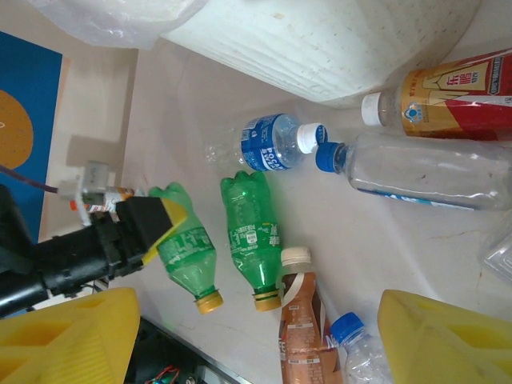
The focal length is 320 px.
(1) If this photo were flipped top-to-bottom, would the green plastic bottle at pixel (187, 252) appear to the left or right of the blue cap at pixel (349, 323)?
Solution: Left
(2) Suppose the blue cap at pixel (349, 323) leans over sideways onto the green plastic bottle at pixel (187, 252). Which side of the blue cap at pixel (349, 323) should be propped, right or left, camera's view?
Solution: Left
